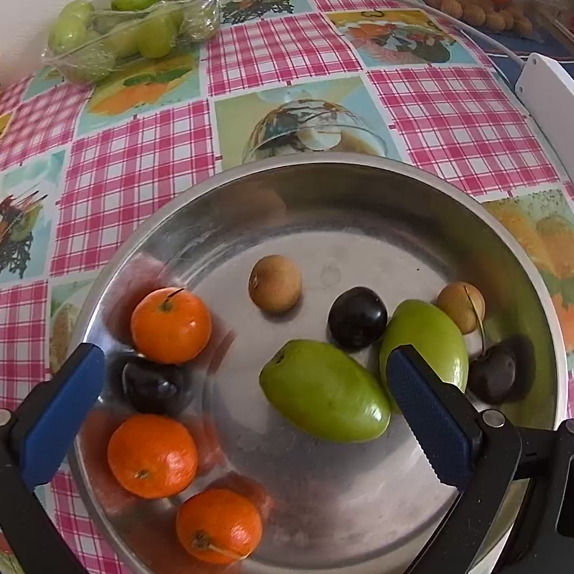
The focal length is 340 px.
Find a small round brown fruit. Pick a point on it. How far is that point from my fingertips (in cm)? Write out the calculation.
Where the fingertips would meet: pixel (245, 339), depth ~ 12.9 cm
Small round brown fruit: pixel (275, 279), depth ~ 15.3 cm
Forward = object depth - fingertip depth = 15.3 - 12.9 = 2.4 cm
Right of the fingertips ~ 1.3 cm
Down from the fingertips ~ -2.1 cm
Straight-line distance = sqrt(forward**2 + right**2 + down**2) = sqrt(2.4**2 + 1.3**2 + (-2.1)**2) = 3.4 cm
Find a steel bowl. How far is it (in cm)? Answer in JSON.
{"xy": [373, 222], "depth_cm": 17.0}
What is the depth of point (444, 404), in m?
0.067
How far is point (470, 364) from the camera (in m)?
0.125
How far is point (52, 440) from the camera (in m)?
0.065
